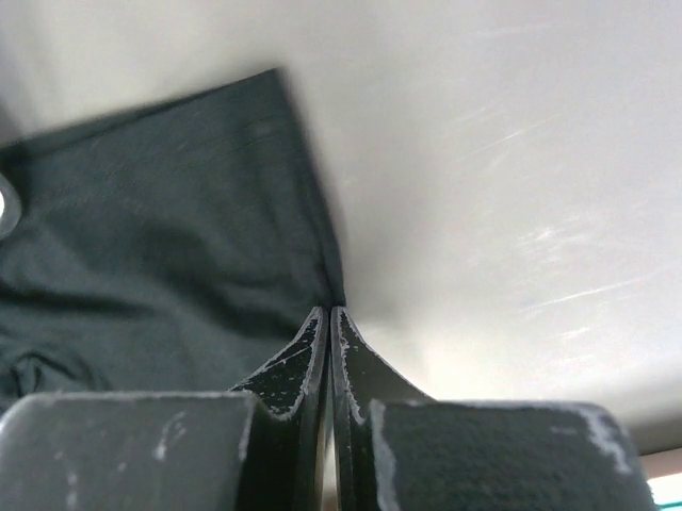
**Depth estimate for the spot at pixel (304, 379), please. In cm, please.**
around 8.4 cm

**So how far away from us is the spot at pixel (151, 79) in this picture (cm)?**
around 12.5 cm

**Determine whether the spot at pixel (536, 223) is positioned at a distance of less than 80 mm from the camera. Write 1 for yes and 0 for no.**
0

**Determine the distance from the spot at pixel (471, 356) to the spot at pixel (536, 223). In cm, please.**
around 5.3 cm

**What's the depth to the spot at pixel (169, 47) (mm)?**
around 121 mm

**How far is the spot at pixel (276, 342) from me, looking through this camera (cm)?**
around 15.1 cm

